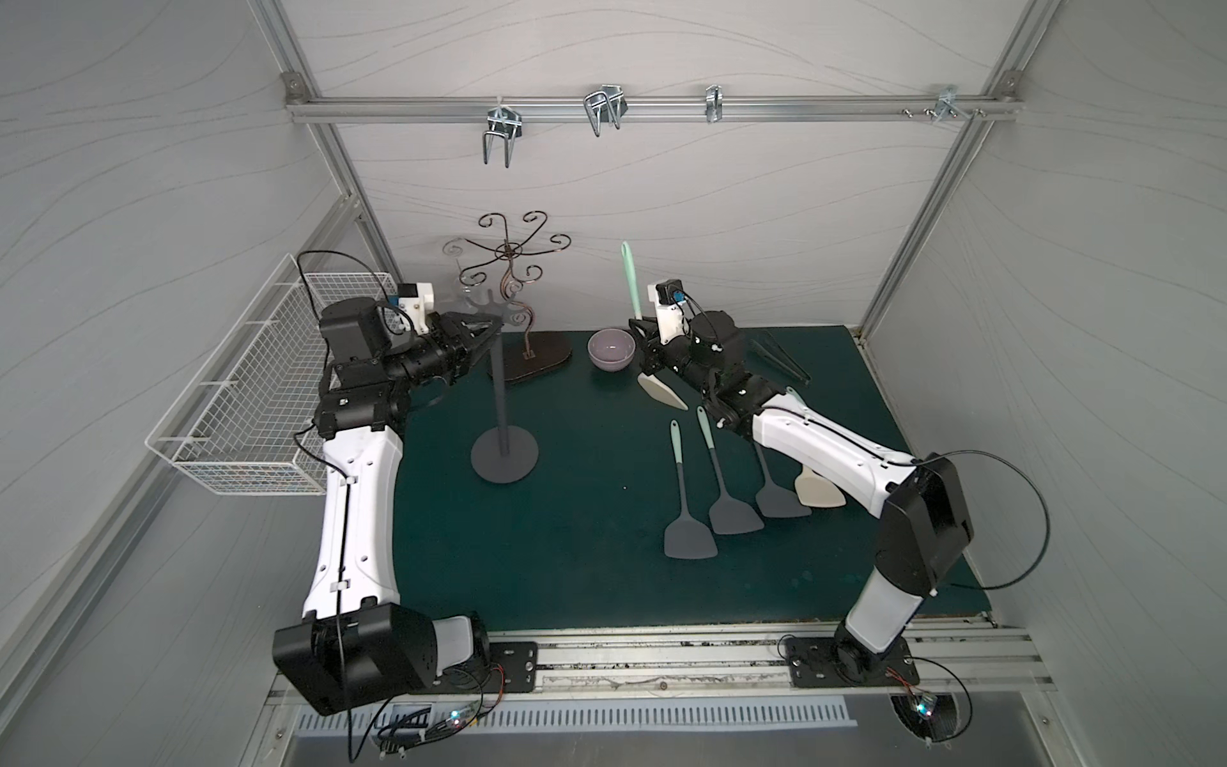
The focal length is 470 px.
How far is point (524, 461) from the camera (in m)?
0.987
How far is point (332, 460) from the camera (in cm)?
46.2
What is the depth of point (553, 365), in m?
1.120
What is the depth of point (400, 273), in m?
1.107
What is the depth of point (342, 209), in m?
0.902
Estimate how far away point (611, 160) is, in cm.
92.3
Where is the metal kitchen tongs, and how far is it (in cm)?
(806, 378), 114.3 cm
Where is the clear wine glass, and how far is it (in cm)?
(454, 247), 93.7 cm
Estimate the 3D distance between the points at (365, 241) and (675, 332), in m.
0.742
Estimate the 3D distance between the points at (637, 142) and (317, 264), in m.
0.610
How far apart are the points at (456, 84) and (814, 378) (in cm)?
96.1
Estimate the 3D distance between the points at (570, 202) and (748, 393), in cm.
59.1
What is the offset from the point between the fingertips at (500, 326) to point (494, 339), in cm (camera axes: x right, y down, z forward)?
-0.9, 2.0, 0.1
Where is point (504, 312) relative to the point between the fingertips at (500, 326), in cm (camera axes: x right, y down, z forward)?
0.4, -2.1, 0.9
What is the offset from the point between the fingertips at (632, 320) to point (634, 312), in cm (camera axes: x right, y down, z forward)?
0.3, -1.0, -2.2
